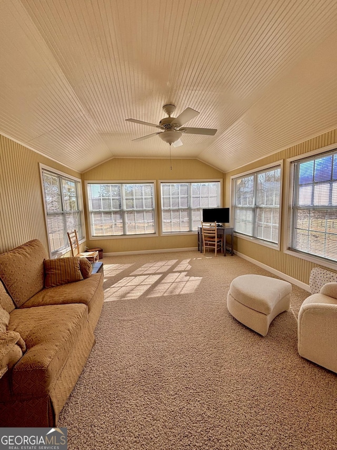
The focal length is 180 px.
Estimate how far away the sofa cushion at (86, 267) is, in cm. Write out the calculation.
Edges: (83, 257), (85, 278)
Real size: about 29.9 cm
Size in pixels = sqrt((85 - 83)^2 + (278 - 257)^2) = 21 px
Distance from the camera = focal length * real size / size in pixels = 180 * 29.9 / 21 = 256.3 cm
